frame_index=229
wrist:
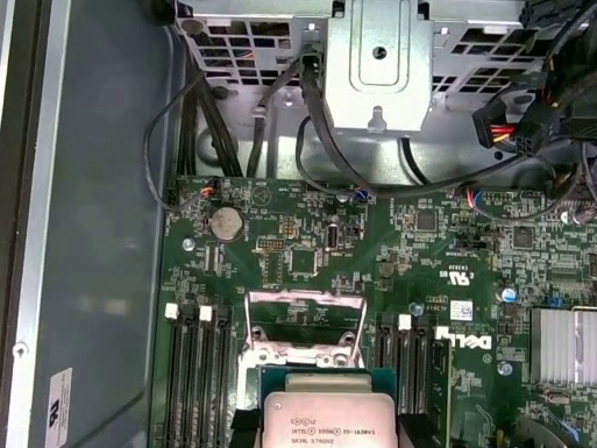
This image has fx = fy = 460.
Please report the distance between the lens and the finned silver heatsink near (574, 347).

0.273 m

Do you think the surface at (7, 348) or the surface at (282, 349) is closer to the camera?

The surface at (7, 348)

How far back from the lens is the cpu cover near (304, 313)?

0.282 m

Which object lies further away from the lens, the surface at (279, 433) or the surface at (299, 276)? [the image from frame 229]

The surface at (299, 276)

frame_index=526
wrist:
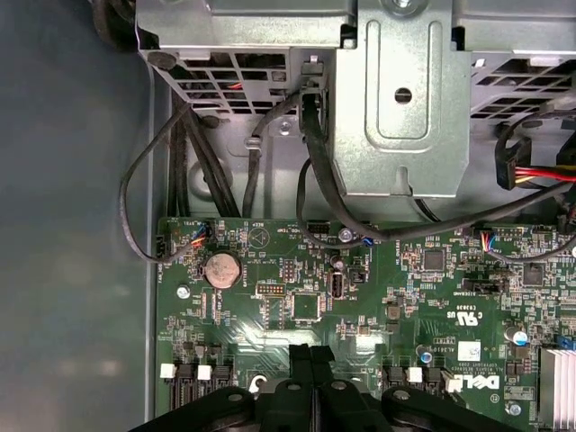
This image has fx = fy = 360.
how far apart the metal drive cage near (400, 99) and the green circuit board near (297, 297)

0.126 m

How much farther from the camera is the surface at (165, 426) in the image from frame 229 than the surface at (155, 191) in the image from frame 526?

0.066 m

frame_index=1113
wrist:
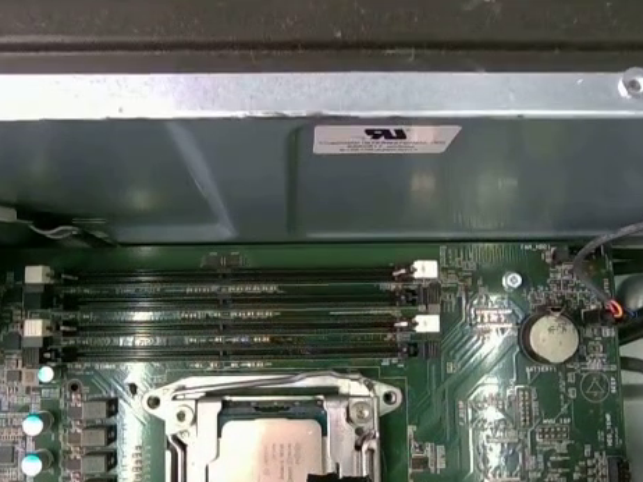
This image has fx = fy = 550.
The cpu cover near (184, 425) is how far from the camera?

0.207 m

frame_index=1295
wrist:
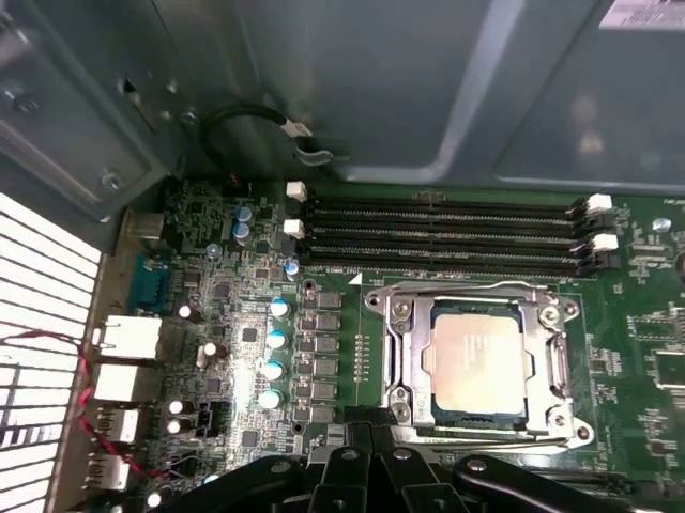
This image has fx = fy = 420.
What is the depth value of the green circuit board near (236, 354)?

0.199 m

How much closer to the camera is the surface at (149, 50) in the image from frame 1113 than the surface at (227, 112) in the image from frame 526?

0.132 m

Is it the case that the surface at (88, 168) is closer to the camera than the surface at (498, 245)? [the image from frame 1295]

Yes

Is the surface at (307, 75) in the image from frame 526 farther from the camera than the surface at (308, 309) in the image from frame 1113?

No

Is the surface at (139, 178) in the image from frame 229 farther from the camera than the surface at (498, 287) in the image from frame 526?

Yes

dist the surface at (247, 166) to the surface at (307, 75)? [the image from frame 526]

0.087 m

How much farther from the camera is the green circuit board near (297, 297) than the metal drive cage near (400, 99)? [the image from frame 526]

0.082 m

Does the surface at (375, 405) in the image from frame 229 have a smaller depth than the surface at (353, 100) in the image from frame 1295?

Yes

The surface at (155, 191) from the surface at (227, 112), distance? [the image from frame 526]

0.063 m

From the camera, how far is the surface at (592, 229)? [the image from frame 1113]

0.212 m

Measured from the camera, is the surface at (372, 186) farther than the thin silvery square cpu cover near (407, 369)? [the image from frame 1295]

Yes

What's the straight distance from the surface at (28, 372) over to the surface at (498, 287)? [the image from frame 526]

0.216 m

